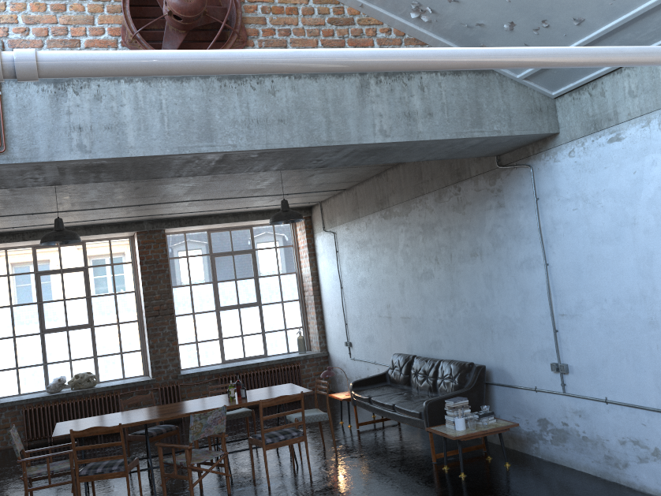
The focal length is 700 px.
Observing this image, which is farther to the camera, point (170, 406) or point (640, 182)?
point (170, 406)

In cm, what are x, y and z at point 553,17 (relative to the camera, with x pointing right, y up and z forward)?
(183, 189, 573)

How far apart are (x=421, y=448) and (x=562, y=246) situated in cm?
338

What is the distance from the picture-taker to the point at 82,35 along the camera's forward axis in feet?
18.6

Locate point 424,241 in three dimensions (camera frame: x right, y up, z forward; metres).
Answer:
(1.34, 0.09, 9.97)

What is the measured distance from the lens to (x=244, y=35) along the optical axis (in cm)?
607

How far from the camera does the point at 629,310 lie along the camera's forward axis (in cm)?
632

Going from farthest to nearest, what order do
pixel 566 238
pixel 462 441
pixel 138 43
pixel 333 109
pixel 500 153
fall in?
pixel 462 441
pixel 500 153
pixel 566 238
pixel 333 109
pixel 138 43

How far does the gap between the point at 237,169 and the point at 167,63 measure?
4.20 meters

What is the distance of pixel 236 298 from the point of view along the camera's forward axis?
49.1ft

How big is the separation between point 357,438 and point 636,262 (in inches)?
202

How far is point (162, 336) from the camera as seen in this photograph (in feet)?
44.8

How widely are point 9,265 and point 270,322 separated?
17.6ft

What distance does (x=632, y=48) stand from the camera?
326 centimetres

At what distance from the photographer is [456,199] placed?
29.6 feet

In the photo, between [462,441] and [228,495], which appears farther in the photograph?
[462,441]

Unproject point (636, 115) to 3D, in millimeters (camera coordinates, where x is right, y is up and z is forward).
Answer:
(2619, 1136, 5996)

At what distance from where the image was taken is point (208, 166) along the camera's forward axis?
21.1 ft

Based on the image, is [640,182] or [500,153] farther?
[500,153]

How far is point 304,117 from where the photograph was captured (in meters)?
6.11

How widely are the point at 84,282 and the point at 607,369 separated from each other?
10563mm

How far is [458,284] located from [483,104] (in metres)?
3.10

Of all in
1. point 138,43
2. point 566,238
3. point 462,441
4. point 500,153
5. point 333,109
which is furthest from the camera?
point 462,441
